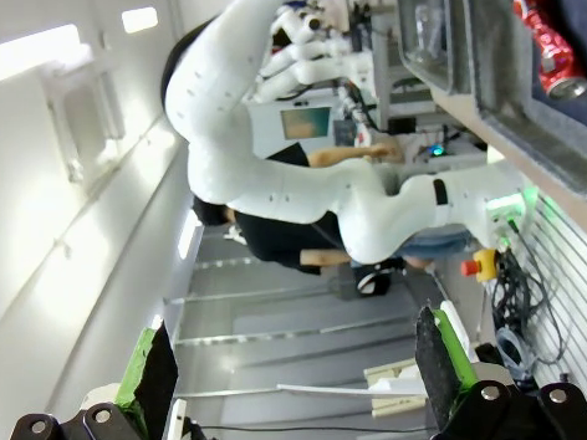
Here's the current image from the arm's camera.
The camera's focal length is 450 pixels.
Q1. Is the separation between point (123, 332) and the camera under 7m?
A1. yes

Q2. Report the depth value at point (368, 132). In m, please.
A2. 2.32

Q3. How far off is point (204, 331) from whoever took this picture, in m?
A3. 4.06

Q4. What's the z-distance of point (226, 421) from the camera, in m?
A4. 3.33

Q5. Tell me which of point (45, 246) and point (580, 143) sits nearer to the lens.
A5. point (580, 143)

